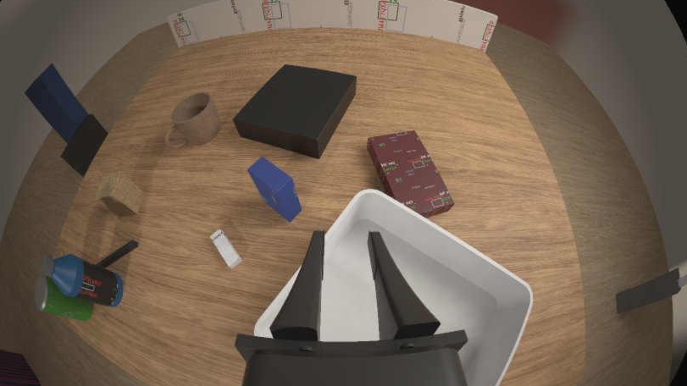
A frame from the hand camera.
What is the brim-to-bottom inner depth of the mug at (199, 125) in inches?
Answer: 2.9 in
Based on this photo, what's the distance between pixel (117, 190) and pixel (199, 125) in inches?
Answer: 7.9 in
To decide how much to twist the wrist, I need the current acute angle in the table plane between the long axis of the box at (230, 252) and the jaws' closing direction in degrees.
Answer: 47 degrees
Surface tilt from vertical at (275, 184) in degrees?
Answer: 89 degrees
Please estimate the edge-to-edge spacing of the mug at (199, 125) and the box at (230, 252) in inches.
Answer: 8.0 in
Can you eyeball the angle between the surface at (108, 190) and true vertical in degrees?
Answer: 89 degrees
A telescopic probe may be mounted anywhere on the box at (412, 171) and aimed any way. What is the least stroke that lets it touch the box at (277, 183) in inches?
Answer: 5.2 in
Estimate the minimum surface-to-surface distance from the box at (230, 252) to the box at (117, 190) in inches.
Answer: 7.9 in
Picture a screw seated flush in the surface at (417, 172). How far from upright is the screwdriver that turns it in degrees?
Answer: 0 degrees
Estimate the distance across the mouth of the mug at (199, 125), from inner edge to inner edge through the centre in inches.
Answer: 3.3 in
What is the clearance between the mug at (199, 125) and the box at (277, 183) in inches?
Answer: 7.5 in
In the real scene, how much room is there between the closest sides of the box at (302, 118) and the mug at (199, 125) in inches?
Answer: 2.0 in
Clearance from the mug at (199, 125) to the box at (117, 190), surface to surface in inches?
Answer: 4.0 in
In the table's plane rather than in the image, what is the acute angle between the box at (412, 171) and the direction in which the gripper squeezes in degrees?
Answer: 75 degrees
